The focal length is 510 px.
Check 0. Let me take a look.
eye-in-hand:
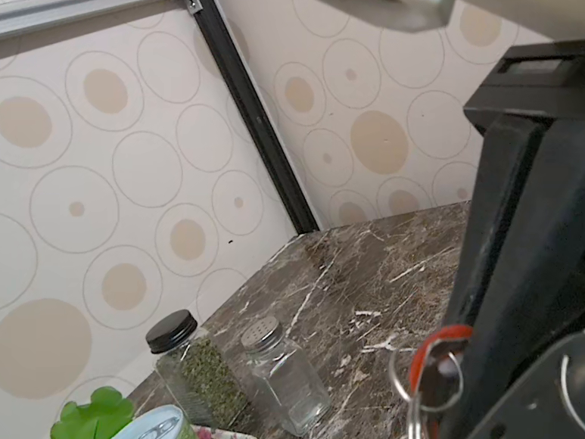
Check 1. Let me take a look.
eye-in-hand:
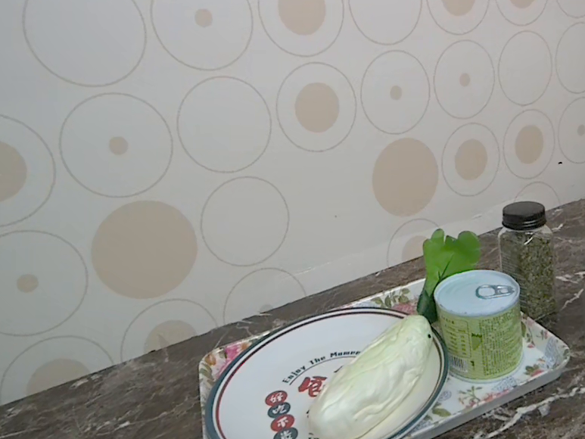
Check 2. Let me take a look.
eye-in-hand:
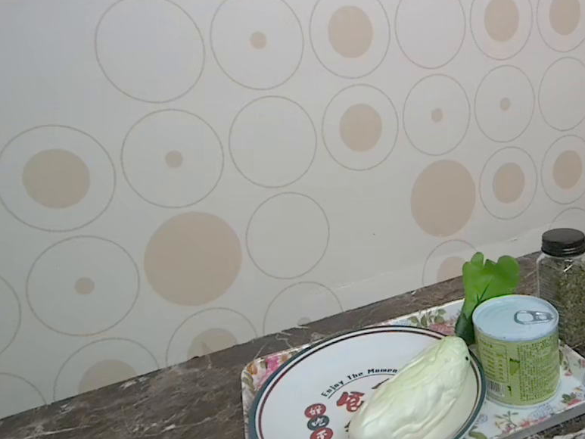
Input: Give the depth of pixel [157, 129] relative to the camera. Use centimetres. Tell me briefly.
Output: Pixel [157, 129] sits about 60.9 centimetres away.
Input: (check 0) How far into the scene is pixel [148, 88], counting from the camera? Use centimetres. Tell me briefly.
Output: Approximately 81.9 centimetres.
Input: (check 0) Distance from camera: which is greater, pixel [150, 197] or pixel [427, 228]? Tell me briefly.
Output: Pixel [150, 197] is farther.
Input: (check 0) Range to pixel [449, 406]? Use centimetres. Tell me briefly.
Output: Depth: 11.5 centimetres.
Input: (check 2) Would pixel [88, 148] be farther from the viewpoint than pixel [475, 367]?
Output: Yep.
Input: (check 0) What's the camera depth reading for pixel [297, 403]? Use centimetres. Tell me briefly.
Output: 44.1 centimetres or so.
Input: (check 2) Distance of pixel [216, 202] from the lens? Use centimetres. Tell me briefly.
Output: 63.9 centimetres or so.
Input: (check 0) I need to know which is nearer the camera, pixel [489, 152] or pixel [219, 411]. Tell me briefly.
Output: pixel [489, 152]
